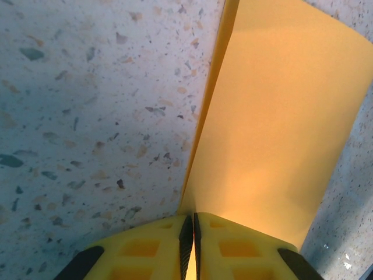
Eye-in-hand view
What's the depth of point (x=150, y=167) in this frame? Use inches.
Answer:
Looks like 3.0 inches.
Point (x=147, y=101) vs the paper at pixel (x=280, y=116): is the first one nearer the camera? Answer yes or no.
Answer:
yes
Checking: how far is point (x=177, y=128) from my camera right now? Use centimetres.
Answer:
That's 7.8 centimetres.
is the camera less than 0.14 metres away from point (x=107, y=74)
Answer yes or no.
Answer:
yes
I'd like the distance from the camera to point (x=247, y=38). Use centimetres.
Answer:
It's roughly 8.2 centimetres from the lens.
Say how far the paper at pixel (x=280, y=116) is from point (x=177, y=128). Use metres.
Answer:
Best guess: 0.054 metres.
